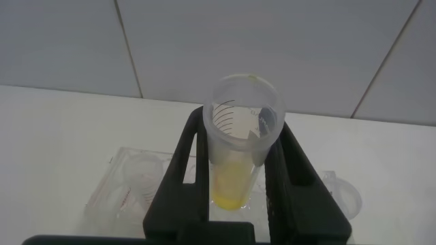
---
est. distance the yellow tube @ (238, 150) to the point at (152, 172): 25.0 centimeters
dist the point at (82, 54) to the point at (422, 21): 51.8 centimeters
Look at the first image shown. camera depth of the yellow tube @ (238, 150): 9.4 centimeters
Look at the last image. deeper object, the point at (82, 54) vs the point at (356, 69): the point at (82, 54)
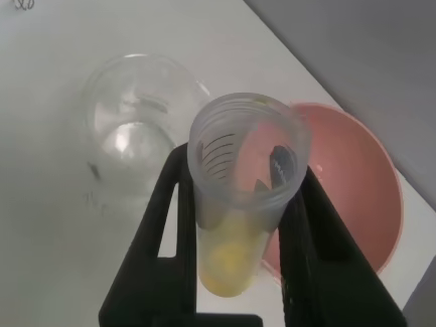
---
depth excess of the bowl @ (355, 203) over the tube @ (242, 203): 21.5 centimeters
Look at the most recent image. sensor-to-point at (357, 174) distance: 30.8 centimeters
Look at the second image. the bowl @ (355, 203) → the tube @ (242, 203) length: 24.9 centimeters
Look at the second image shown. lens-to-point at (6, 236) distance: 24.6 centimeters
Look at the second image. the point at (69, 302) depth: 24.8 centimeters
